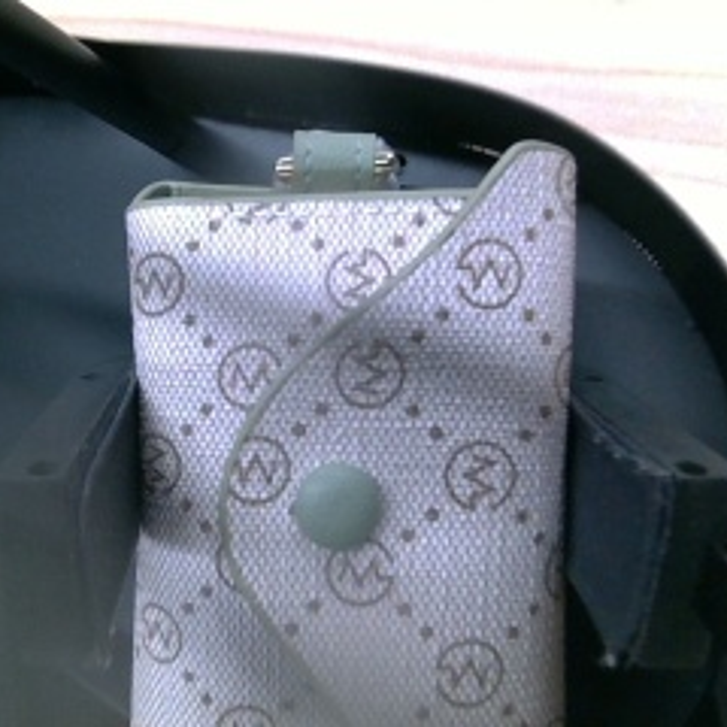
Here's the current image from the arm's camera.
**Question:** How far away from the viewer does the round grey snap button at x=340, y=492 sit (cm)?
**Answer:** That's 7.9 centimeters.

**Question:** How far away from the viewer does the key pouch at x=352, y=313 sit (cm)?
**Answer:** That's 7.9 centimeters.

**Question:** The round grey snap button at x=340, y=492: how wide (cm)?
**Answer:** Close to 1.0 centimeters.

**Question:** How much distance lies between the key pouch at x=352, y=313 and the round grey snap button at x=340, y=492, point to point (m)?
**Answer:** The distance is about 0.021 meters.

